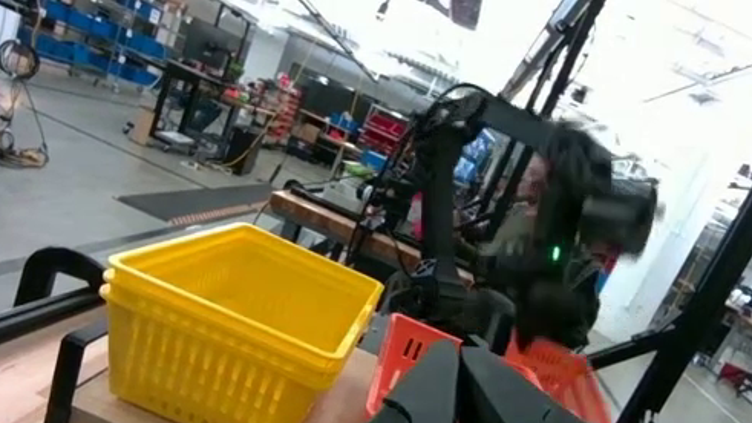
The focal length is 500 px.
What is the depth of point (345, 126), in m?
5.309
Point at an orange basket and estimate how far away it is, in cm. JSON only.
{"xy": [406, 344], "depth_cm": 37.1}
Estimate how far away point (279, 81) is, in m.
5.271
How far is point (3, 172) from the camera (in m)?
3.221
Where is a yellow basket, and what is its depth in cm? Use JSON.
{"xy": [222, 273], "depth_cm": 33.8}
